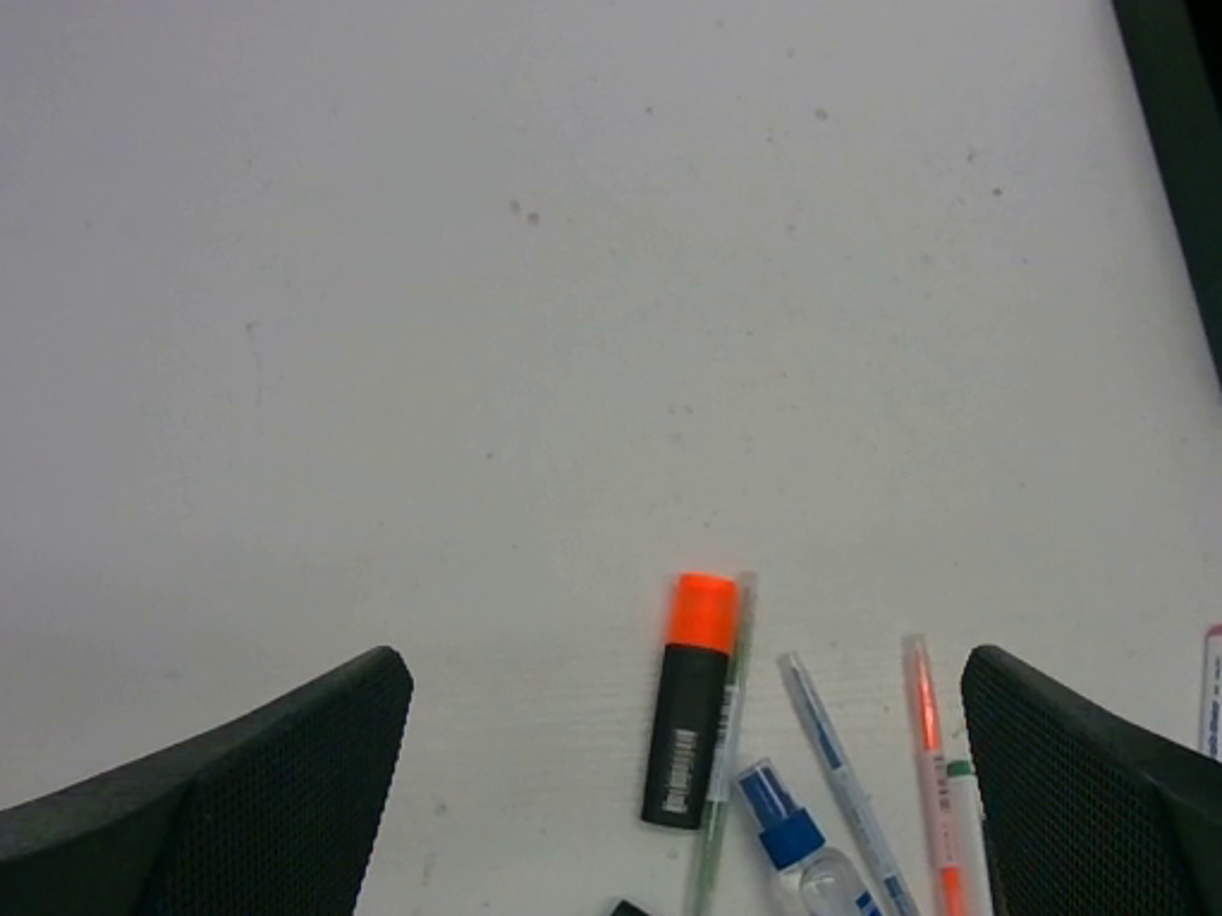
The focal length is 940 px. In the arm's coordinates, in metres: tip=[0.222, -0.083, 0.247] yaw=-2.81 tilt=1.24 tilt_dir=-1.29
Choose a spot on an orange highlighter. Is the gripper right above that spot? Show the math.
Orange highlighter: at (945, 857)
Going straight down, the gripper lands at: (602, 850)
Gap right in the picture ≈ 0.140 m
Gap up in the picture ≈ -0.001 m
Picture right, in the arm's axes = (cos(yaw), sin(yaw)) = (cos(-2.81), sin(-2.81)) = (-0.946, -0.326)
Picture up, in the arm's axes = (-sin(yaw), cos(yaw)) = (0.326, -0.946)
Move = gap right · picture right + gap up · picture up = 0.140 · (-0.946, -0.326) + (-0.001) · (0.326, -0.946) = (-0.133, -0.045) m
New position = tip + move = (0.222, -0.083) + (-0.133, -0.045) = (0.089, -0.128) m
Length of the move = √((-0.133)² + (-0.045)²) = 0.140 m
Lined up (within 0.02 m)? 0.140 ≥ 0.02, so no
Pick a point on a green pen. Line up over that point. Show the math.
Green pen: at (706, 862)
Going straight down, the gripper lands at: (602, 850)
Gap right in the picture ≈ 0.041 m
Gap up in the picture ≈ -0.004 m
Picture right, in the arm's axes = (cos(yaw), sin(yaw)) = (cos(-2.81), sin(-2.81)) = (-0.946, -0.326)
Picture up, in the arm's axes = (-sin(yaw), cos(yaw)) = (0.326, -0.946)
Move = gap right · picture right + gap up · picture up = 0.041 · (-0.946, -0.326) + (-0.004) · (0.326, -0.946) = (-0.040, -0.010) m
New position = tip + move = (0.222, -0.083) + (-0.040, -0.010) = (0.182, -0.093) m
Length of the move = √((-0.040)² + (-0.010)²) = 0.041 m
Lined up to begin with (within 0.02 m)? 0.041 ≥ 0.02, so no
